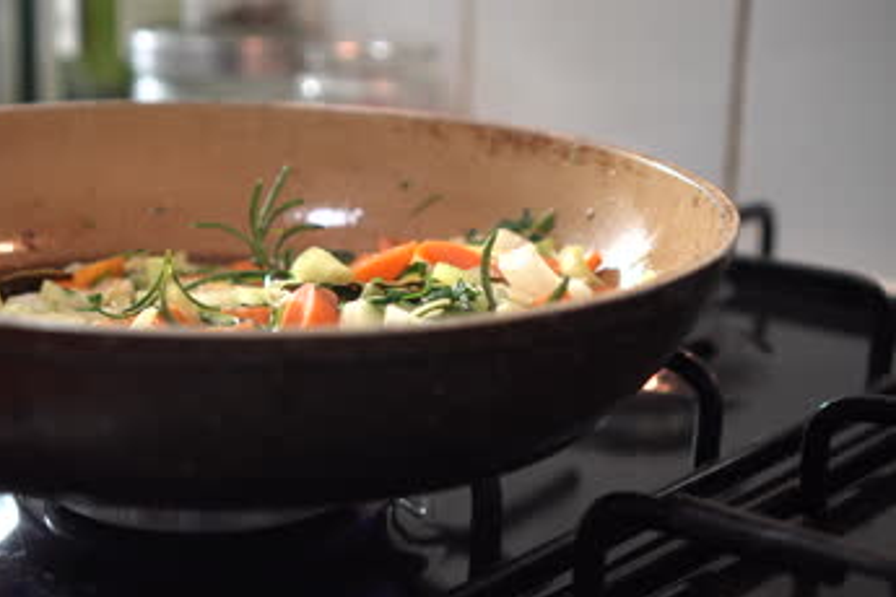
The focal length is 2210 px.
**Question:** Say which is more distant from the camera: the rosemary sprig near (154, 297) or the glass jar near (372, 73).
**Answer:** the glass jar

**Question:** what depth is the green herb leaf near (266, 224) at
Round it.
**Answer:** Estimated at 66 cm.

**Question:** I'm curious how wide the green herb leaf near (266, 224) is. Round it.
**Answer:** About 3 cm, judging by the image.

